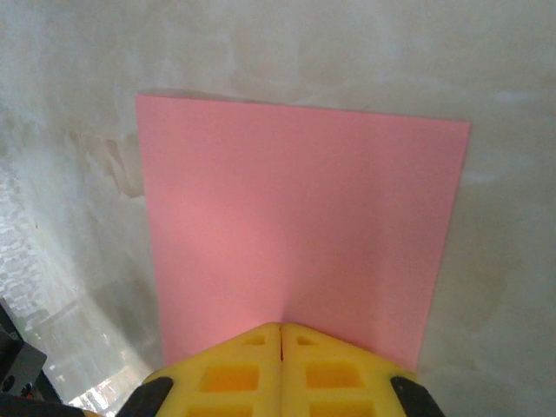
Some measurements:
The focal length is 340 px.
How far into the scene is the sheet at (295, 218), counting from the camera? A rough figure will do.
I'd estimate 0.08 meters.
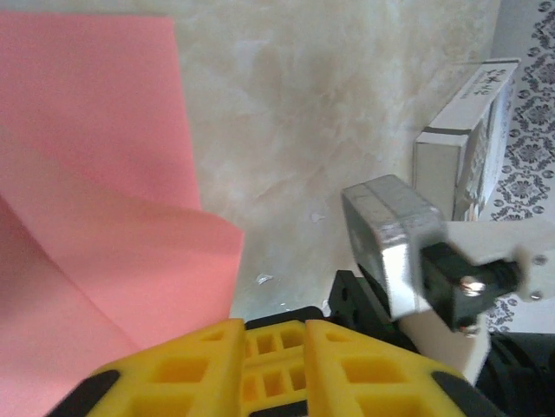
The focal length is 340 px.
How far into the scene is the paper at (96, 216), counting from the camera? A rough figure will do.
I'd estimate 0.11 meters.
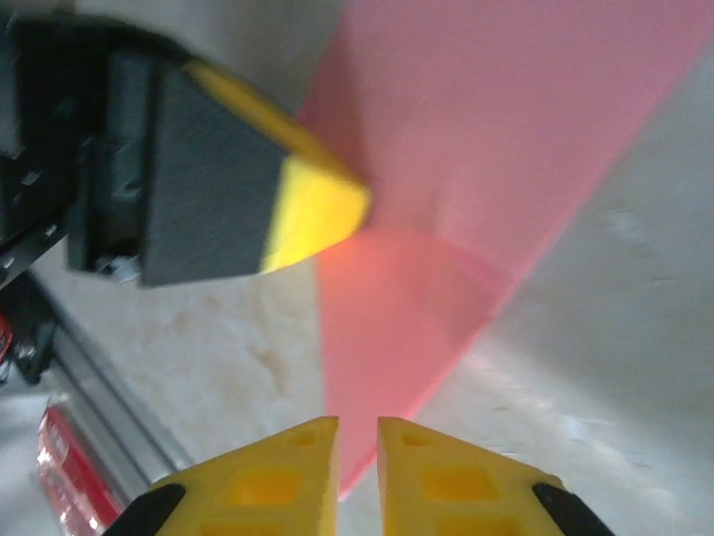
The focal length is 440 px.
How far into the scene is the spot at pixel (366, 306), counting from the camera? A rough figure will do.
I'd estimate 0.15 meters.
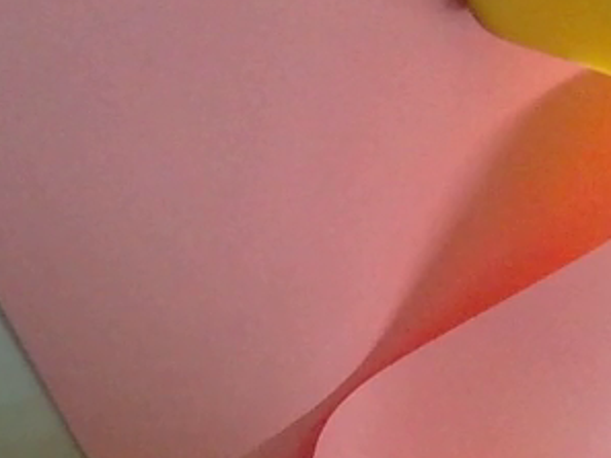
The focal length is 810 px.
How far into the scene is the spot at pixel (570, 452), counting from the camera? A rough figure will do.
I'd estimate 0.12 meters.
